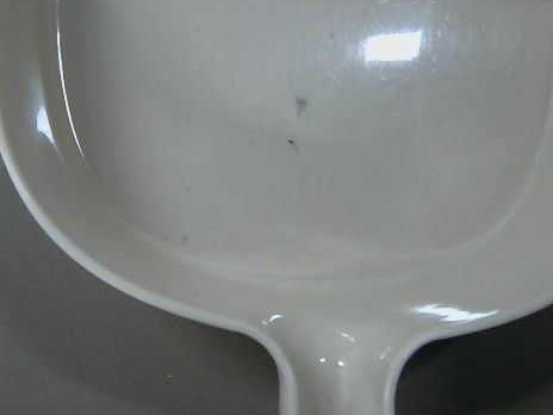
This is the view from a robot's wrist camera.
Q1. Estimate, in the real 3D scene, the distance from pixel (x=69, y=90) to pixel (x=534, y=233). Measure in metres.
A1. 0.188

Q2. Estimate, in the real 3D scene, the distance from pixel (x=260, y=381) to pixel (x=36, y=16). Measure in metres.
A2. 0.163

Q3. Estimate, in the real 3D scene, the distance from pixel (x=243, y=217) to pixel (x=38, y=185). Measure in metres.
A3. 0.076

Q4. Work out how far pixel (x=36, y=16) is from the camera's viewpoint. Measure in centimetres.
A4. 21.1

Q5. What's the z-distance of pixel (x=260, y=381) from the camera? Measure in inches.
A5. 8.1

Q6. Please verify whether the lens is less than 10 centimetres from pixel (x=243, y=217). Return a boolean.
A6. False

